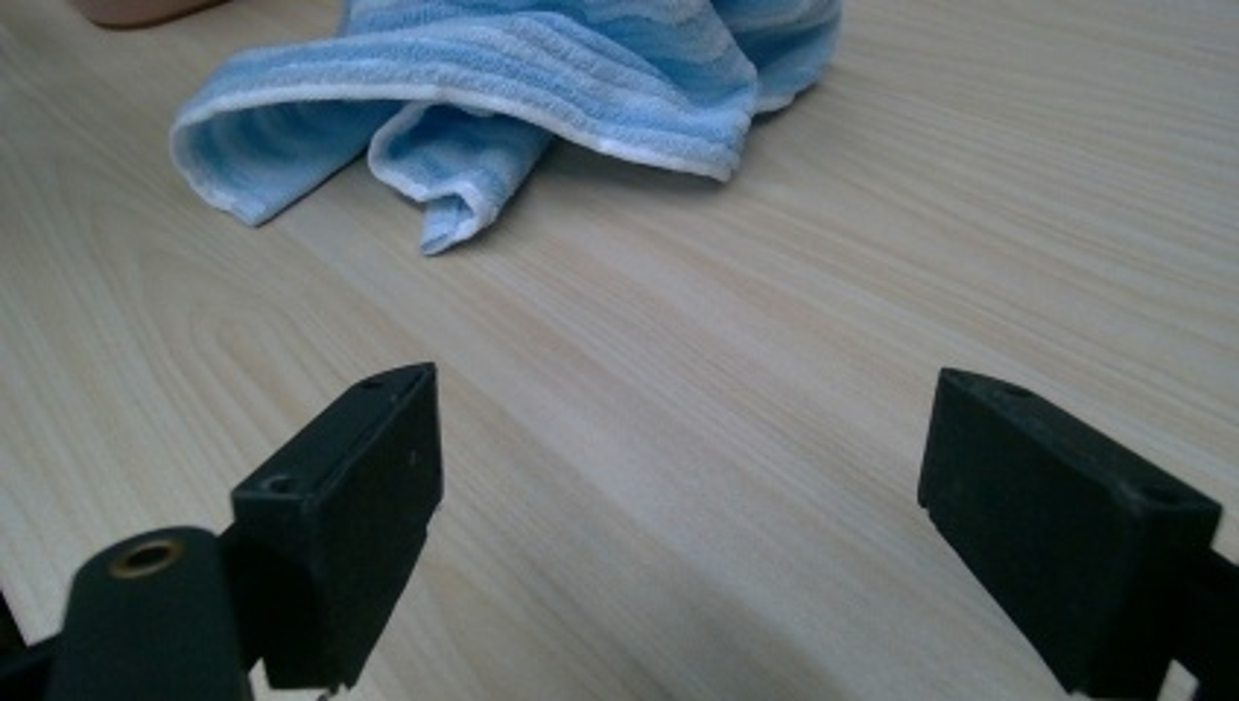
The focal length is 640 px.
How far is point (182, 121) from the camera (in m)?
0.202
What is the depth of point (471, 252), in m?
0.207
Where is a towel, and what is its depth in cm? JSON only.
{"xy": [445, 83], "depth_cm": 18.9}
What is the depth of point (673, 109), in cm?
21.4
